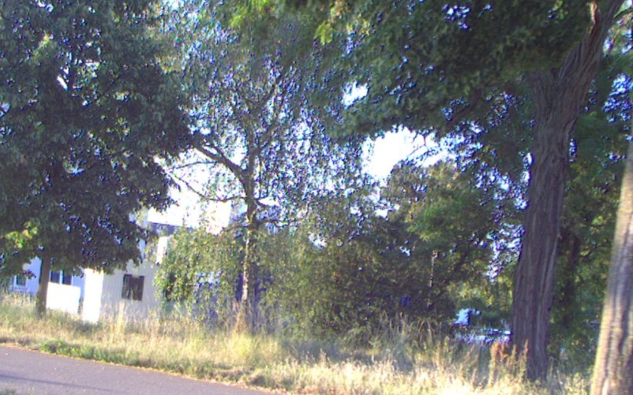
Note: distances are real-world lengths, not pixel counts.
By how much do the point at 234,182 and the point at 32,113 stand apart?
258 inches

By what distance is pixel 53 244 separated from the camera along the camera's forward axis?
49.0ft

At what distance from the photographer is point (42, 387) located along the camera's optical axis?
952 cm

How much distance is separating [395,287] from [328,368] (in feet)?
31.4

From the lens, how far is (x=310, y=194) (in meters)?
19.8

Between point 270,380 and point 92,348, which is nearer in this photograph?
point 270,380

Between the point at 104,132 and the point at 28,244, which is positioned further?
the point at 104,132

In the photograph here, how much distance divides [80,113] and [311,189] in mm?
6225

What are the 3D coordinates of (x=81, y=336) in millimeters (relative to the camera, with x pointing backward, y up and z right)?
(-15149, -2666, -4744)

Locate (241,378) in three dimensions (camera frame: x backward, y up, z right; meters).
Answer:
(-12.03, -2.75, -1.18)

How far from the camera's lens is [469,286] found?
85.5ft

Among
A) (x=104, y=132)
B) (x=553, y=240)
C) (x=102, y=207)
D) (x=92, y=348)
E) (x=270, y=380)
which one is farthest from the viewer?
(x=104, y=132)

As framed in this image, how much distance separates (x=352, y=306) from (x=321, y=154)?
4397 millimetres

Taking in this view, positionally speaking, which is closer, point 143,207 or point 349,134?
point 349,134

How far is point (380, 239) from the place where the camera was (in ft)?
74.6

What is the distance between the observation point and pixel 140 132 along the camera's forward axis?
51.3ft

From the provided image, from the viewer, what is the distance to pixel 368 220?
949 inches

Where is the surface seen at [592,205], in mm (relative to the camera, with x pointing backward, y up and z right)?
(-20083, -254, 6653)

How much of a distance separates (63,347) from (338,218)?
9974 mm

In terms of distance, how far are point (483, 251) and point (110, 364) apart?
46.8 feet

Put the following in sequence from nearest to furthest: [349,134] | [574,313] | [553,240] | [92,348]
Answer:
[349,134]
[92,348]
[553,240]
[574,313]

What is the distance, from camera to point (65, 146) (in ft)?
48.8

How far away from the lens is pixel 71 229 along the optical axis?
16.4 metres
